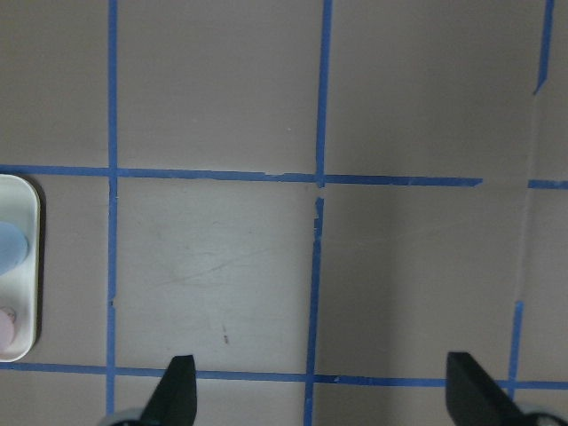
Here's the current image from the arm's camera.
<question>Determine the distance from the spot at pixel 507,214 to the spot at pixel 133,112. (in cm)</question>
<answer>about 45.7 cm</answer>
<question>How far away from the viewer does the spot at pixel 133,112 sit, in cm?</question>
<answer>about 48.2 cm</answer>
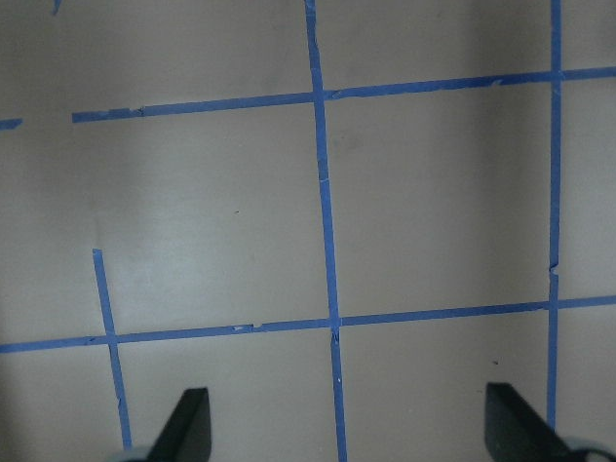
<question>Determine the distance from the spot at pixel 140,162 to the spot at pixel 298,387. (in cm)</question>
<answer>about 29.7 cm</answer>
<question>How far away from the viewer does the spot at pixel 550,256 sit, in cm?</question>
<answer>about 47.5 cm</answer>
